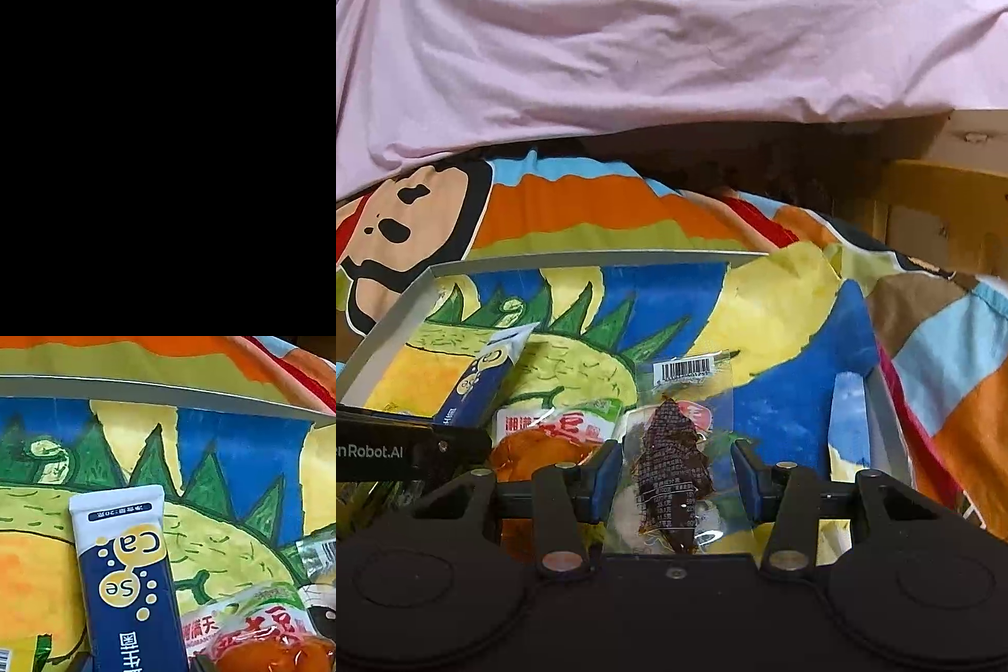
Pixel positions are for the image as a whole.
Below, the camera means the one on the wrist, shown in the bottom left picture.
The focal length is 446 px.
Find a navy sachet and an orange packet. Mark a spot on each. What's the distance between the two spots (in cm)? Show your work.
Navy sachet: pixel (137, 621), depth ≈ 16.1 cm
Orange packet: pixel (265, 652), depth ≈ 16.9 cm
Difference in the image plane ≈ 5.3 cm
Depth difference = 16.9 − 16.1 = 0.8 cm
Straight-line distance = √(difference in the image plane² + depth difference²) = √(5.3² + 0.8²) = 5.4 cm
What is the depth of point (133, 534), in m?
0.181
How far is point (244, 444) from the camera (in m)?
0.280
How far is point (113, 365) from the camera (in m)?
0.263
